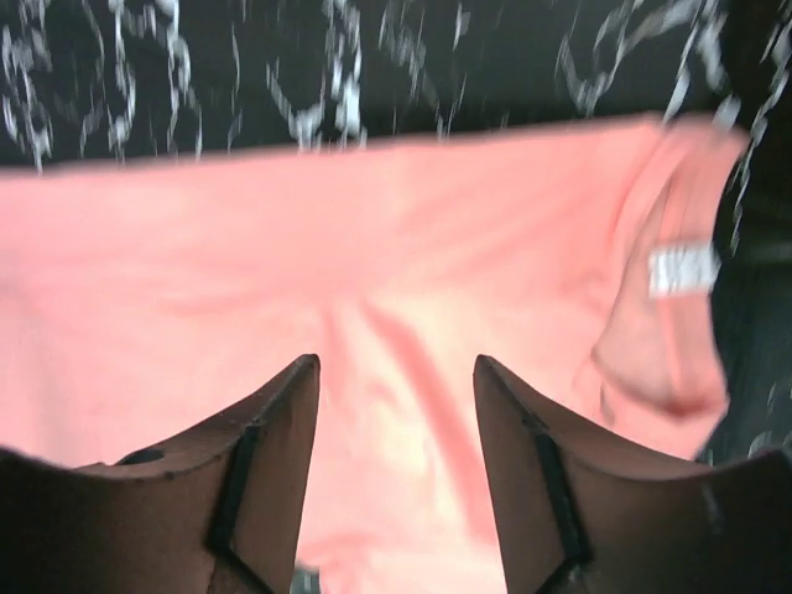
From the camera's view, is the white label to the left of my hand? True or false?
false

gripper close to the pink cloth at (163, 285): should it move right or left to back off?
right

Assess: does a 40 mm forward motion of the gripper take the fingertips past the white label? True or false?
false

